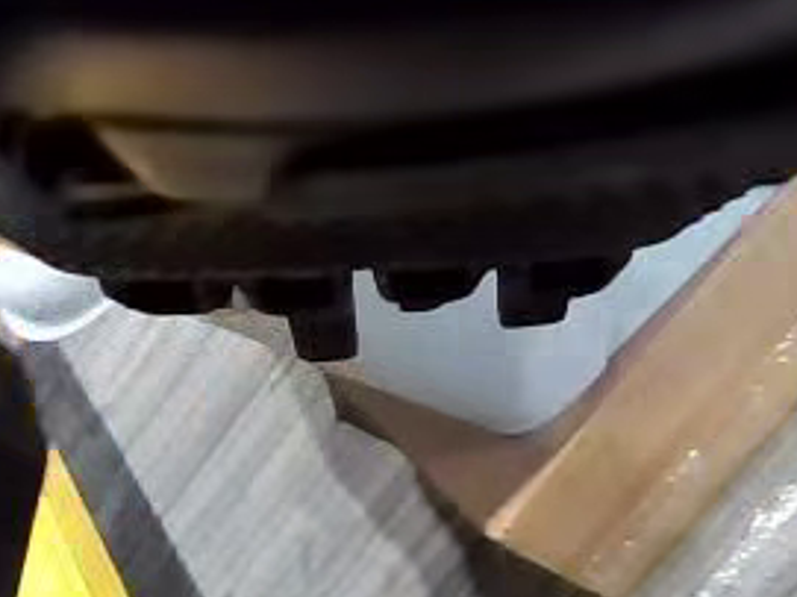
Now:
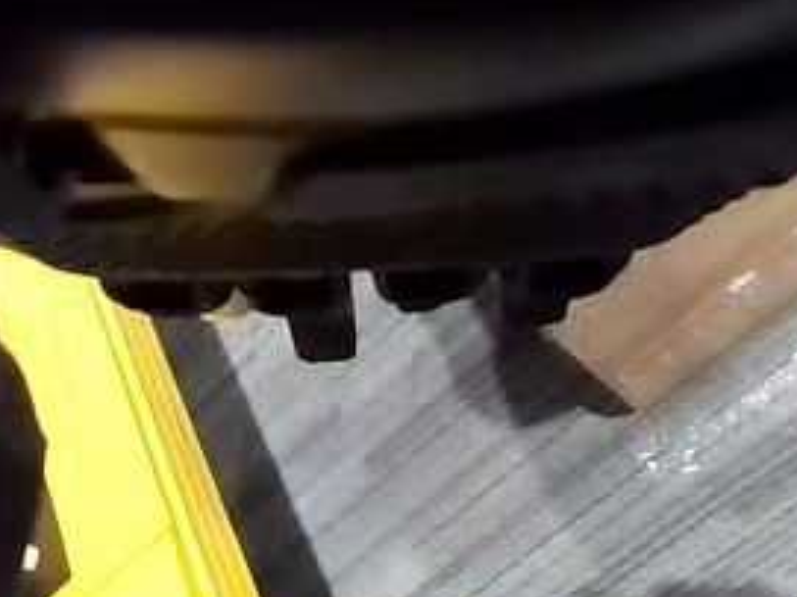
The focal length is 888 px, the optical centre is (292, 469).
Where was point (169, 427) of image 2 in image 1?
out of view
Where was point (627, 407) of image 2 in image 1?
out of view
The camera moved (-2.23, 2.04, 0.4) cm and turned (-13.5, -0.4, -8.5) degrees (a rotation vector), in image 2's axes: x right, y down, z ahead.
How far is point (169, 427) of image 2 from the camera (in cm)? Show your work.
In image 1: out of view, so can't triangulate
Estimated depth ~ 66.6 cm
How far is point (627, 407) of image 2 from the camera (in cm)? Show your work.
In image 1: out of view, so can't triangulate
Estimated depth ~ 66.7 cm
